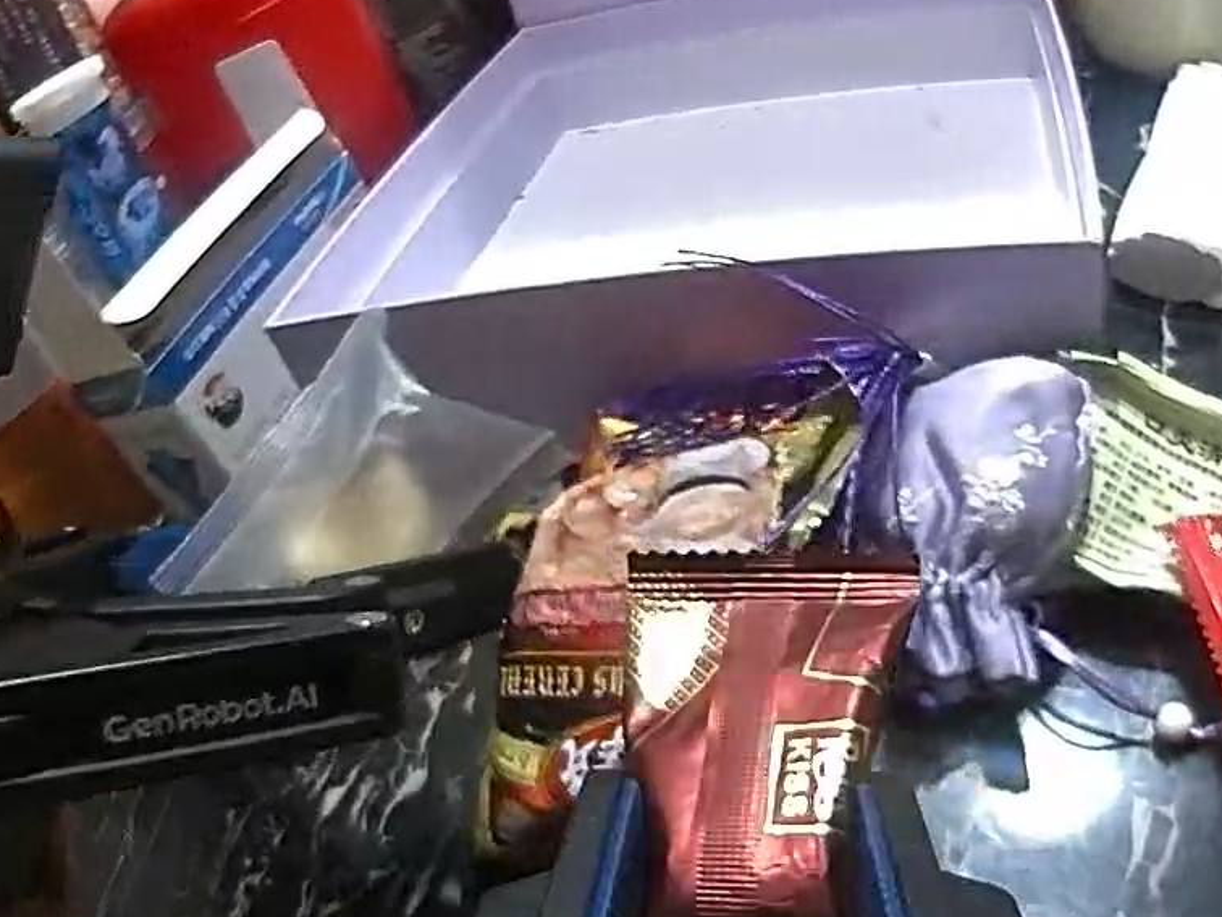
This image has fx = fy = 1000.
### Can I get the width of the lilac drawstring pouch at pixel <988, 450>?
~34 millimeters.

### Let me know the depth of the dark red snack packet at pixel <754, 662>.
~131 millimeters.

